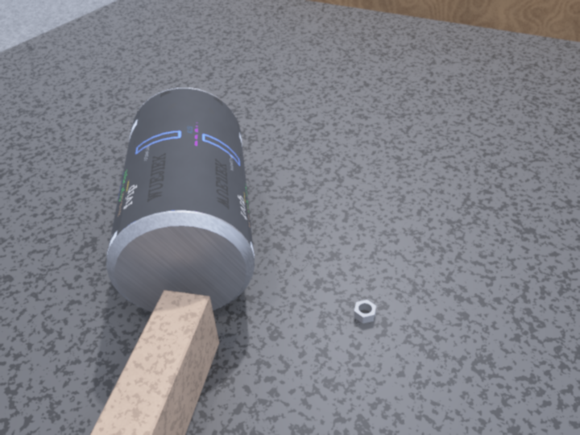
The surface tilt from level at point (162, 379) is 0 degrees.
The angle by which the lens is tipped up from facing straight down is 50 degrees.
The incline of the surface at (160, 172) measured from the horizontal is 8 degrees.
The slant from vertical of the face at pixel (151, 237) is 0 degrees.
